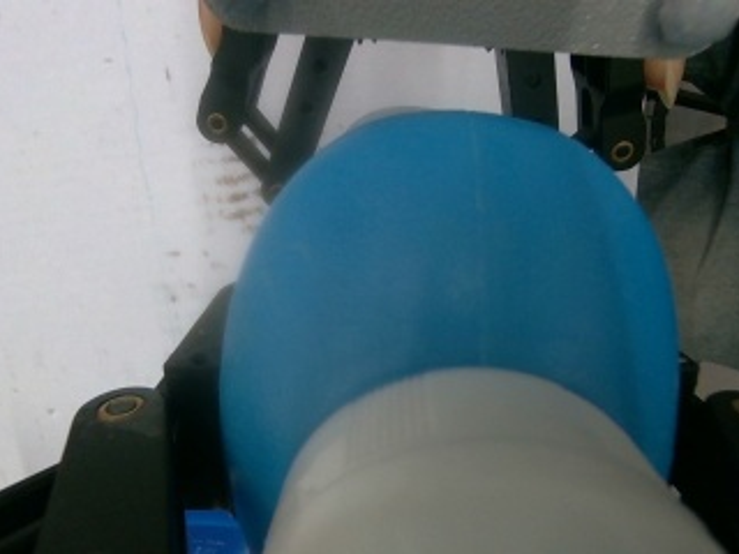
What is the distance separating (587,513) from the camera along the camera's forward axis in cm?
4.8

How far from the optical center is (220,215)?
32.1cm

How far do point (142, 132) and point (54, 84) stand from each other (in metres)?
0.063

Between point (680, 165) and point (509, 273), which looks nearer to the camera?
point (509, 273)

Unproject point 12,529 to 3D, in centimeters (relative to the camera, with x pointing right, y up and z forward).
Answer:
(-5.2, -3.7, 7.1)

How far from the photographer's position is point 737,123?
1.400ft

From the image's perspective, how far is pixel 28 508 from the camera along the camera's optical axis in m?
0.072

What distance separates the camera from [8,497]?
2.79 inches

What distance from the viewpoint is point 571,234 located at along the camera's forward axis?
7.8 centimetres

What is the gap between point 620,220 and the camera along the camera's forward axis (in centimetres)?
8.0

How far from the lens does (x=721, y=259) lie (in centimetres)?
39.7

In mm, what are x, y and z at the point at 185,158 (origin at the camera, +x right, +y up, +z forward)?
(-116, 75, 313)

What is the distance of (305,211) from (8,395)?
41.7cm

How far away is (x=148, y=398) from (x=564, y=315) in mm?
67

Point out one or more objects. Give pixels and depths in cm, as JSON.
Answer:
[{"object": "grey cap", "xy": [479, 490], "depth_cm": 5.0}, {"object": "bottle", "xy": [444, 287], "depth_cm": 7.5}]

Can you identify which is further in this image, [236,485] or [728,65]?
[728,65]

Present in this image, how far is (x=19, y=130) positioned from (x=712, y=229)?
1.680ft

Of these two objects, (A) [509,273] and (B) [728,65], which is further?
(B) [728,65]
